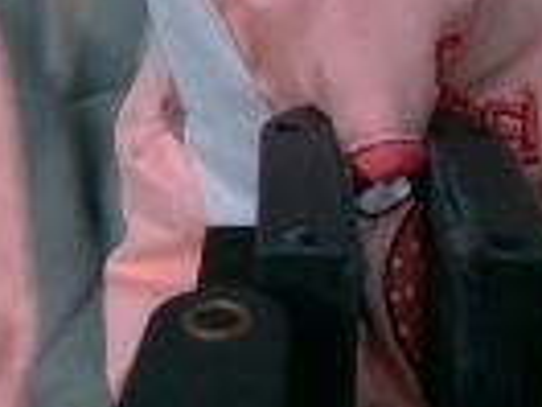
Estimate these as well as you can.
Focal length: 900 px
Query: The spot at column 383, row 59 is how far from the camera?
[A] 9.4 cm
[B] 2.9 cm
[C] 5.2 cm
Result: [A] 9.4 cm
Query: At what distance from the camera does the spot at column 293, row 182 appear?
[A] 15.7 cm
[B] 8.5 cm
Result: [B] 8.5 cm
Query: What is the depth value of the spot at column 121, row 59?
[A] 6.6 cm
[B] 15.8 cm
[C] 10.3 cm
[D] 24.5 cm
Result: [D] 24.5 cm
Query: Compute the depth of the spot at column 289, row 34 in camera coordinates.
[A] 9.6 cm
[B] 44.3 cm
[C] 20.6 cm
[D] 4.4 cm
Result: [A] 9.6 cm
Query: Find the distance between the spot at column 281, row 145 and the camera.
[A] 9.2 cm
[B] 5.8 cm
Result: [A] 9.2 cm
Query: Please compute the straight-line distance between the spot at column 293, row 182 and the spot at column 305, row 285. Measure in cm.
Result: 1.3 cm.
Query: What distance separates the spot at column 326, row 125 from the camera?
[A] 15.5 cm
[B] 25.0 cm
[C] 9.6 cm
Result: [C] 9.6 cm
